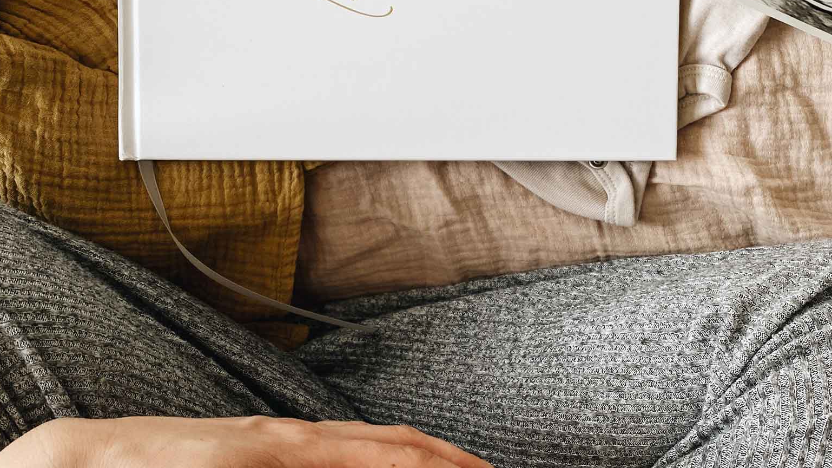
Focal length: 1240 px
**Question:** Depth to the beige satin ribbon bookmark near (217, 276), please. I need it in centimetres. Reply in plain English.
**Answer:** It's roughly 67cm from the lens.

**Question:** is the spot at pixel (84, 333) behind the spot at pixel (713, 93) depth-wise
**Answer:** No.

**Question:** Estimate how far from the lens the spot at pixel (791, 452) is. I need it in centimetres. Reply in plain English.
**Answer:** Its depth is about 57cm.

